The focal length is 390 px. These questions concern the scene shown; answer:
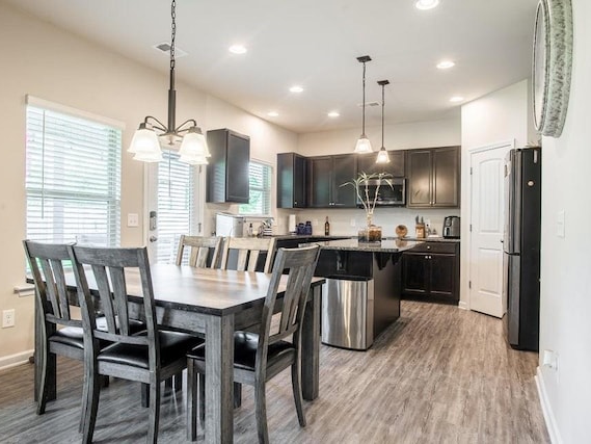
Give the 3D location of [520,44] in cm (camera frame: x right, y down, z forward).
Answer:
(201, -158, 352)

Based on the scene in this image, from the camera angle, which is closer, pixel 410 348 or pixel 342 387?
pixel 342 387

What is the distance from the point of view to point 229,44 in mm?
3516

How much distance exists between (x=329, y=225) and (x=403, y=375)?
429 cm

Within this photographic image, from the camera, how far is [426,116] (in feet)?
19.6

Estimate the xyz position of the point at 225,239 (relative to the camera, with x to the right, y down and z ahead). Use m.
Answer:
(-0.53, 0.13, 2.92)

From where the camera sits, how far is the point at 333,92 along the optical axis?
485 centimetres

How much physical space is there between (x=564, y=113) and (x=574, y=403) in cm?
126

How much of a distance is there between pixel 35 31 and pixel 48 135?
0.81 meters

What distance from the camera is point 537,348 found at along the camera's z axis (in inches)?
135

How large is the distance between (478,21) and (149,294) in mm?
3182

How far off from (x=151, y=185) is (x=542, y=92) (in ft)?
11.4

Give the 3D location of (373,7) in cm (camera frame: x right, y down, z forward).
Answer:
(58, -161, 294)

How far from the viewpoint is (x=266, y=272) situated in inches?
104

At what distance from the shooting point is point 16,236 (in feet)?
9.64

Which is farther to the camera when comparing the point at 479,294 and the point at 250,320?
the point at 479,294

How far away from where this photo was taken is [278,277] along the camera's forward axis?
69.3 inches

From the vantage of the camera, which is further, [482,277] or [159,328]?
[482,277]

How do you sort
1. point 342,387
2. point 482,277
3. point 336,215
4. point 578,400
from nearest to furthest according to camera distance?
point 578,400
point 342,387
point 482,277
point 336,215

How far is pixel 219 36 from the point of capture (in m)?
3.37

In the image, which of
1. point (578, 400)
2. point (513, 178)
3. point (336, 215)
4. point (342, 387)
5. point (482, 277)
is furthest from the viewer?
point (336, 215)

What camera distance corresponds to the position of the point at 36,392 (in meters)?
2.30

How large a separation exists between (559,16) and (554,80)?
269 mm
